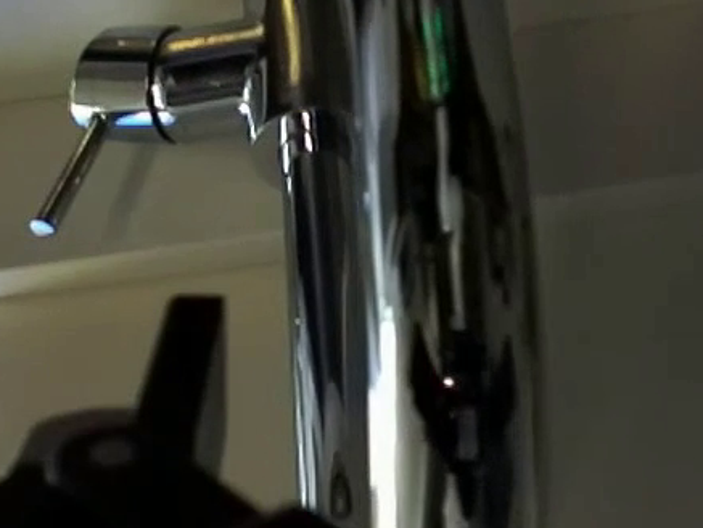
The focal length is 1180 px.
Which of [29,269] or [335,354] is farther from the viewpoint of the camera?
[29,269]

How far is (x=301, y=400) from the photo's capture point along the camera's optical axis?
399 mm

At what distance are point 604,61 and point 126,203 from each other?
235mm

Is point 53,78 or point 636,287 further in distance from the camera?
point 53,78

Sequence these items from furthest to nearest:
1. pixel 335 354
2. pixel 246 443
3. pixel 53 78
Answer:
pixel 53 78 → pixel 246 443 → pixel 335 354

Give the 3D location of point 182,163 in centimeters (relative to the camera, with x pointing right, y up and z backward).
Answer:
(-7.9, 4.7, -54.4)

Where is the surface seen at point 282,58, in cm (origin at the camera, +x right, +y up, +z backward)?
(-2.8, 8.2, -46.8)

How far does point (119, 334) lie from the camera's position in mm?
525

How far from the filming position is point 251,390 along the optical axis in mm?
508

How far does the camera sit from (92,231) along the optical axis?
529 mm

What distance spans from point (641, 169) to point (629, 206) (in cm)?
1.8

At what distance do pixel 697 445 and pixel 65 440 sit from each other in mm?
396

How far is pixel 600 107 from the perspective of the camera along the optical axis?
54.8 centimetres

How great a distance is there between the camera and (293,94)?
0.459 m

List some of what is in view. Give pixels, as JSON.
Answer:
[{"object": "spout", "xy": [439, 121]}]

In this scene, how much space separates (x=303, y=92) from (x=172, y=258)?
0.366 ft

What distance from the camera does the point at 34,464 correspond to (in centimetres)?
11.8

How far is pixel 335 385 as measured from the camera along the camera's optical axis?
0.397 meters
